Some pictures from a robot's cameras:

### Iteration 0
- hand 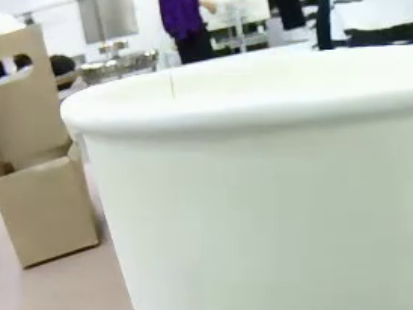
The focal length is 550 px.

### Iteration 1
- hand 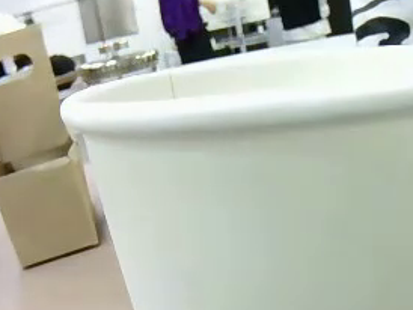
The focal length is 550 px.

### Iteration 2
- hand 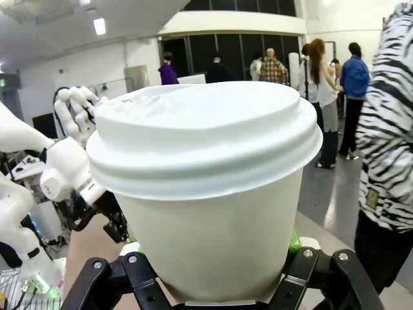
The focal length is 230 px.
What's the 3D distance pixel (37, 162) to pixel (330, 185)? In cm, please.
333.8 cm
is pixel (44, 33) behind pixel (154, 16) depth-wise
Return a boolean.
False
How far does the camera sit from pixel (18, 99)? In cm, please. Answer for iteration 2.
Its depth is about 450.8 cm.
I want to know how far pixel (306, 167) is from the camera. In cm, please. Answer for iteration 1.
Somewhere near 6.5 cm.
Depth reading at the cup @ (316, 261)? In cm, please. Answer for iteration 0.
Close to 6.7 cm.
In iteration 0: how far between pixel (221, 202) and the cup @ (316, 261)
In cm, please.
The distance is about 1.4 cm.
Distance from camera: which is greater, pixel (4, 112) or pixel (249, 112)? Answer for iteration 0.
Pixel (4, 112), I'd say.
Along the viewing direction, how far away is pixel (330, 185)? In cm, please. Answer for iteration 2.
The depth is 254.4 cm.
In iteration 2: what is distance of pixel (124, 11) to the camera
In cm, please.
Estimated at 320.9 cm.
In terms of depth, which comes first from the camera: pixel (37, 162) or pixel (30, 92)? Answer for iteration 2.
Pixel (37, 162) is nearer the lens.
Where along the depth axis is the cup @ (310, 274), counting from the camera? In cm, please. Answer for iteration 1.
It's about 6.9 cm away.
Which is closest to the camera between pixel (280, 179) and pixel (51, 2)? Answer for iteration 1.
Pixel (280, 179), it seems.
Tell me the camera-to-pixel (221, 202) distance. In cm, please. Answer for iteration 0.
Depth: 6.8 cm.
